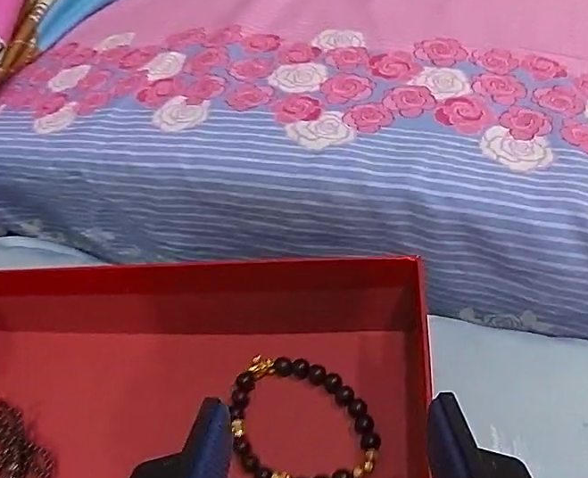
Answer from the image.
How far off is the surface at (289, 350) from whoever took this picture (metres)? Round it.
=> It's about 0.24 metres away.
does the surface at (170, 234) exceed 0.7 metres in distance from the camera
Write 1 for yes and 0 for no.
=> 0
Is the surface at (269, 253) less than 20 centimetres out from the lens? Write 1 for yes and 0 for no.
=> 0
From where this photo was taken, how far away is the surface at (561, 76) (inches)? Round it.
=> About 12 inches.
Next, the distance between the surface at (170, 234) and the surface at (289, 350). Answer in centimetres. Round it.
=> The distance is about 12 centimetres.
